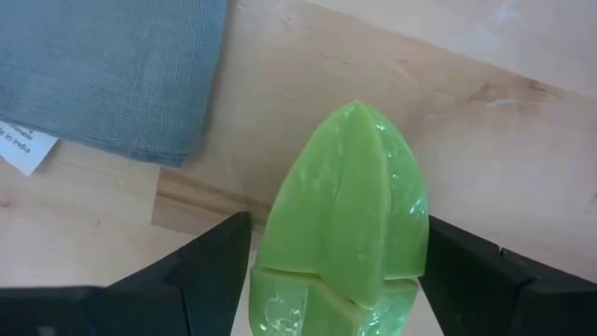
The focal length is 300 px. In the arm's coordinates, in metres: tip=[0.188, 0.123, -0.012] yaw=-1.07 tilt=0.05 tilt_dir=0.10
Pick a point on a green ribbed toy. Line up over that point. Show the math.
Green ribbed toy: at (345, 205)
Where the gripper would land: (329, 220)
Error right in the image ≈ 0.000 m
Error up in the image ≈ 0.019 m
Image right, in the arm's axes = (cos(yaw), sin(yaw)) = (cos(-1.07), sin(-1.07)) = (0.480, -0.877)
Image up, in the arm's axes = (-sin(yaw), cos(yaw)) = (0.877, 0.480)
Move = error right · image right + error up · image up = 0.000 · (0.480, -0.877) + 0.019 · (0.877, 0.480) = (0.017, 0.009) m
Goal = tip + move = (0.188, 0.123) + (0.017, 0.009) = (0.205, 0.132) m
Length of the move = √(0.017² + 0.009²) = 0.019 m
Lined up to begin with (within 0.02 m)? 0.019 < 0.02, so yes
